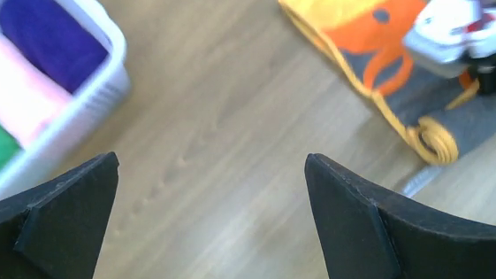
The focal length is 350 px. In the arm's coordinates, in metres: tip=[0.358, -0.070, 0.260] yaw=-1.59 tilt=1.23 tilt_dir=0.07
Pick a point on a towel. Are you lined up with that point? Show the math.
Towel: at (352, 6)
Spot straight below the gripper: (275, 208)
Offset right in the picture ≈ 0.107 m
Offset up in the picture ≈ 0.233 m
Picture right, in the arm's axes = (cos(yaw), sin(yaw)) = (cos(-1.59), sin(-1.59)) = (-0.019, -1.000)
Picture up, in the arm's axes = (-sin(yaw), cos(yaw)) = (1.000, -0.019)
Move = offset right × picture right + offset up × picture up = 0.107 × (-0.019, -1.000) + 0.233 × (1.000, -0.019) = (0.231, -0.111) m
Target = tip + move = (0.358, -0.070) + (0.231, -0.111) = (0.589, -0.181) m
Length of the move = √(0.231² + (-0.111)²) = 0.256 m
Lined up (within 0.02 m)? 0.256 ≥ 0.02, so no
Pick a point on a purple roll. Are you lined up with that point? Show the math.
Purple roll: at (48, 36)
Spot straight below the gripper: (275, 208)
Offset right in the picture ≈ -0.259 m
Offset up in the picture ≈ 0.204 m
Picture right, in the arm's axes = (cos(yaw), sin(yaw)) = (cos(-1.59), sin(-1.59)) = (-0.019, -1.000)
Picture up, in the arm's axes = (-sin(yaw), cos(yaw)) = (1.000, -0.019)
Move = offset right × picture right + offset up × picture up = -0.259 × (-0.019, -1.000) + 0.204 × (1.000, -0.019) = (0.209, 0.255) m
Target = tip + move = (0.358, -0.070) + (0.209, 0.255) = (0.567, 0.185) m
Length of the move = √(0.209² + 0.255²) = 0.330 m
Lined up (within 0.02 m)? 0.330 ≥ 0.02, so no
